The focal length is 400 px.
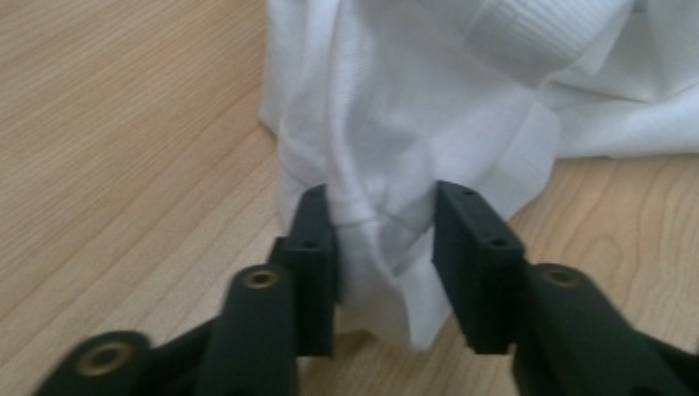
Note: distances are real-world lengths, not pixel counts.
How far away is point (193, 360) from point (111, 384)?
1.2 cm

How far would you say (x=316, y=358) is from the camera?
110 mm

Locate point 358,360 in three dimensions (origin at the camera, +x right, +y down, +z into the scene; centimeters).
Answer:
(0.3, 4.5, 11.0)

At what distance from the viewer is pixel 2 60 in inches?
5.71

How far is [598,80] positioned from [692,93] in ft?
0.085

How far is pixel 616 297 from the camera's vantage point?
0.122 meters

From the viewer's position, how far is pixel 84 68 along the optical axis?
146mm

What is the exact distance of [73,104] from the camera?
5.47 inches

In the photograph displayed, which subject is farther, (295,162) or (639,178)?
(639,178)

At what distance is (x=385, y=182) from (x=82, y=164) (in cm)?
10.5

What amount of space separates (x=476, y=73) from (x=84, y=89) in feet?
0.448

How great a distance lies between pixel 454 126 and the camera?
3.86 inches

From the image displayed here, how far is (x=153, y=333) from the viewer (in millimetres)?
110

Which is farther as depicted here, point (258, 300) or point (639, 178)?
point (639, 178)

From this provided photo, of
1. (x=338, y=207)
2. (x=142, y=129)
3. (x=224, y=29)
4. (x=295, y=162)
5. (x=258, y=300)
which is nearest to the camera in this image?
(x=258, y=300)

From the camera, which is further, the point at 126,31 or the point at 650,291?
the point at 126,31

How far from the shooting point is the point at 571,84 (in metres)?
0.124

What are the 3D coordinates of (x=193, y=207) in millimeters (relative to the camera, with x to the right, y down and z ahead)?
(-50, 3, 126)

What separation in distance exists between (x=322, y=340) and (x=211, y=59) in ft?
0.400

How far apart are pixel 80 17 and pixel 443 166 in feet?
0.520

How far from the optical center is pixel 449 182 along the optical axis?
9.5 cm

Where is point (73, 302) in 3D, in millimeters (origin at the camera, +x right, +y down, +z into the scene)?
(-79, 30, 112)

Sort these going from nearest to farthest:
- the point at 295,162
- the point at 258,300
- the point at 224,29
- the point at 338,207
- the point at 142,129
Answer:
1. the point at 258,300
2. the point at 338,207
3. the point at 295,162
4. the point at 142,129
5. the point at 224,29
